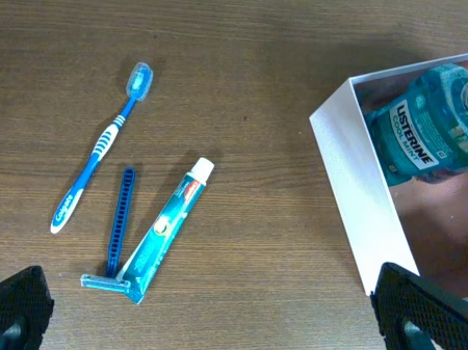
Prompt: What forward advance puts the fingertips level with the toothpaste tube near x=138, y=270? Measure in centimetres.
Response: I'd say 16.0 centimetres.

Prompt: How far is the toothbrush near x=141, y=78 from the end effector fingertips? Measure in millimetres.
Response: approx 281 millimetres

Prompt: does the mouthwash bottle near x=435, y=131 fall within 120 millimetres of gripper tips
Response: No.

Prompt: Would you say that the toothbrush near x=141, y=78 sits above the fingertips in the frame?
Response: Yes.

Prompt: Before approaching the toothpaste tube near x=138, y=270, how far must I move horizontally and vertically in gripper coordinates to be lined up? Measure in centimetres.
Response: Move the gripper 6.8 centimetres to the left and 14.9 centimetres down.

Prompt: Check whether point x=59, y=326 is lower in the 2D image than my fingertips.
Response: Yes.

